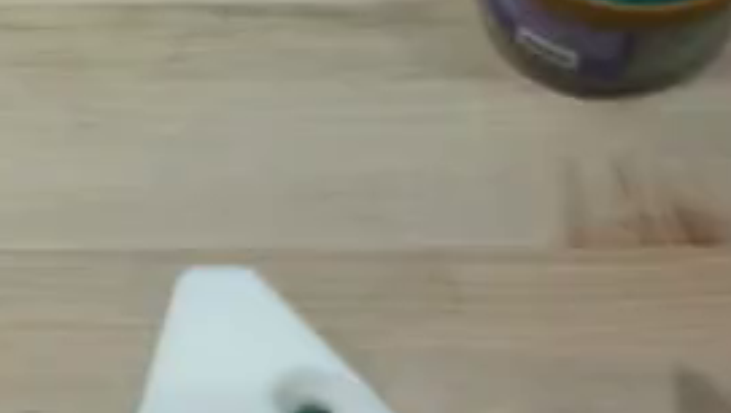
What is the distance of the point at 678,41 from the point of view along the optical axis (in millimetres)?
426

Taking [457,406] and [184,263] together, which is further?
[184,263]

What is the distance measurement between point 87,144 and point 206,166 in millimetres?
62

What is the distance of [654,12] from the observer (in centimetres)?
39.6

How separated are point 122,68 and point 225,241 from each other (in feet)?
0.37

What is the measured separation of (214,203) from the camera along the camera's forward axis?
19.21 inches

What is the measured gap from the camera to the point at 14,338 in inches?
18.60

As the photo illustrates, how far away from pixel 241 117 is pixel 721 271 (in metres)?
0.25

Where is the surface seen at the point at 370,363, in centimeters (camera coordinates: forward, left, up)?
(45.3, -0.3, -7.1)

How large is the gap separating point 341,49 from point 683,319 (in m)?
0.22

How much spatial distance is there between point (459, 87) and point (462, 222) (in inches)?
2.88

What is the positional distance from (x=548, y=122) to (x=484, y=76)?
4.2 centimetres

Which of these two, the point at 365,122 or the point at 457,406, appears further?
the point at 365,122

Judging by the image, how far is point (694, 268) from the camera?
0.45 metres

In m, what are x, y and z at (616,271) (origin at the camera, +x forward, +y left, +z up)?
(0.457, -0.119, -0.030)

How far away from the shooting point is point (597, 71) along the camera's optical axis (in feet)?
1.50

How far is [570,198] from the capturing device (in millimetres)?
472

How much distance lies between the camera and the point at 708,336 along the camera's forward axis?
443 mm

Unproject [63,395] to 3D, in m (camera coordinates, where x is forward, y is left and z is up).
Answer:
(0.461, 0.136, -0.085)

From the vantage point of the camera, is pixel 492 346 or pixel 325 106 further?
pixel 325 106

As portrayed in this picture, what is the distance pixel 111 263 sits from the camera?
48.2cm
